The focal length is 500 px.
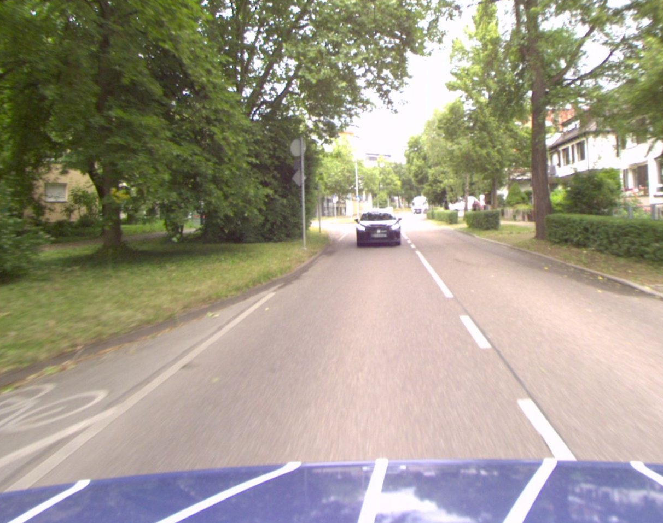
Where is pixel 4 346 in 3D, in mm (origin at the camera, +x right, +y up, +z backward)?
(-3698, -930, -6266)

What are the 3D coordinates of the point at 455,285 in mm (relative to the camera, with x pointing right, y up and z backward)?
(2575, -471, -10082)

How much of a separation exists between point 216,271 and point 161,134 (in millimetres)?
3367

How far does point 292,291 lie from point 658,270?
7.15 metres

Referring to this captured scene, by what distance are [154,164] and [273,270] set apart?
11.7 feet

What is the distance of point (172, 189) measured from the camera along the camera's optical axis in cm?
1204

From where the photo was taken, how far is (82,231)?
32.5 metres

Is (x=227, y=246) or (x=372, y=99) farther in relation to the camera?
(x=372, y=99)

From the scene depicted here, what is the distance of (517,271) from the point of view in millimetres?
11635

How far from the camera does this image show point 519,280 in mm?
10372

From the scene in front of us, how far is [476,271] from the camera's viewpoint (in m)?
11.9

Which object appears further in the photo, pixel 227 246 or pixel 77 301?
pixel 227 246

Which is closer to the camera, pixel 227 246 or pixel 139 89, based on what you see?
pixel 139 89

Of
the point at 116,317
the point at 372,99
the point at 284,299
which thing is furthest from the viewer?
the point at 372,99

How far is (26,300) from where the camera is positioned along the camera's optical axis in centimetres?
884

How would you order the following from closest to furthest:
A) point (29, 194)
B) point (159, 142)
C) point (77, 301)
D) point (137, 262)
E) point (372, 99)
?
point (77, 301), point (159, 142), point (137, 262), point (29, 194), point (372, 99)

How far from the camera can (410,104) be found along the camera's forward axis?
23.6 meters

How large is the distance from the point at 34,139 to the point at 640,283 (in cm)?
1527

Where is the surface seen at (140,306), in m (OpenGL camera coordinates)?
(-2.91, -0.65, -8.20)

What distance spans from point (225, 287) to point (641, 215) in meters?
21.1

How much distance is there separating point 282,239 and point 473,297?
40.8 feet

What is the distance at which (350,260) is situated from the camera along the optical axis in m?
15.8

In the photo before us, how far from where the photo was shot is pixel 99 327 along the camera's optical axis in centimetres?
703
